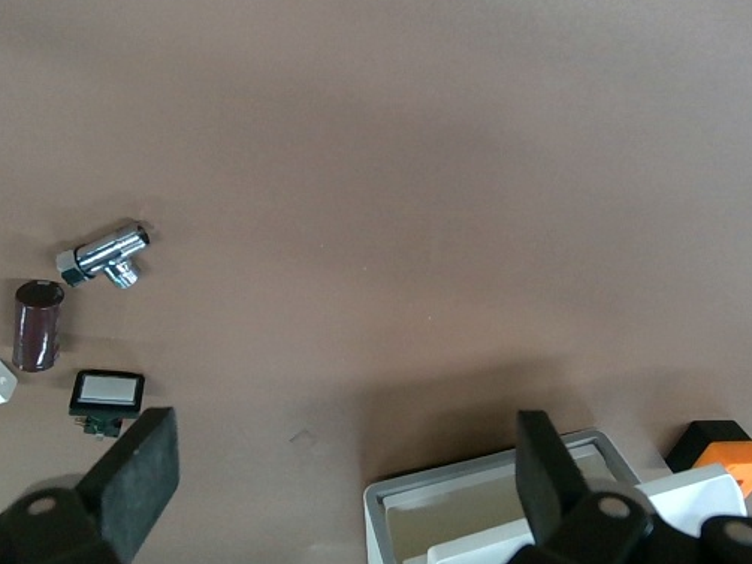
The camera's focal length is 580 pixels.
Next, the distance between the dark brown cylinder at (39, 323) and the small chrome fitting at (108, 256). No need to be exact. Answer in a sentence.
As the crow flies, the dark brown cylinder at (39, 323) to the small chrome fitting at (108, 256) is 7 cm.

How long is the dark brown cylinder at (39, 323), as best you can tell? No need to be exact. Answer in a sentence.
The longest side of the dark brown cylinder at (39, 323) is approximately 7 cm.

